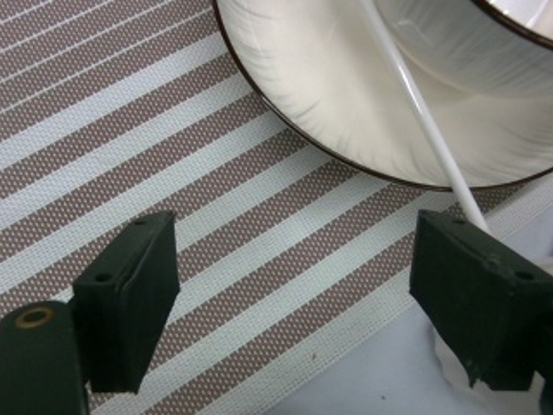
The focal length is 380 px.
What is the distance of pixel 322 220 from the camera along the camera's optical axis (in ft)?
0.533

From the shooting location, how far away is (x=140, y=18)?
0.170m

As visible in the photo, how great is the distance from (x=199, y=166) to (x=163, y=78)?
0.044 meters

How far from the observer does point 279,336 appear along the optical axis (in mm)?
151

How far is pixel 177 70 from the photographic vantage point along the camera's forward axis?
167mm

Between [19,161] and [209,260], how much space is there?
89 mm

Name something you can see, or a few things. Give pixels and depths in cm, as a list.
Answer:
- chopstick (425, 130): 13.6 cm

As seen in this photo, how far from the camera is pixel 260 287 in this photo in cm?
15.4

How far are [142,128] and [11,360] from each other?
12.4 centimetres

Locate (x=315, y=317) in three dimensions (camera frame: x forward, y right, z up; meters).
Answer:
(0.154, 0.016, -0.045)

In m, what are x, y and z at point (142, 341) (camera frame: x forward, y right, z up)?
(0.072, -0.026, -0.026)

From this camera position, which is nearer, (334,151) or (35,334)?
(35,334)

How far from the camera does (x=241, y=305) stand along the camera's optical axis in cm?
15.2

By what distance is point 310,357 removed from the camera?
15.1 cm

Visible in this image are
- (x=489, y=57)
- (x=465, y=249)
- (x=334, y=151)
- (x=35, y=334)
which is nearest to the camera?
(x=35, y=334)

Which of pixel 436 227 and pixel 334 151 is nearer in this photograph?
pixel 436 227

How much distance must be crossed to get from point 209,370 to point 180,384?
1.2 centimetres

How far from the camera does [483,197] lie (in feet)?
0.569
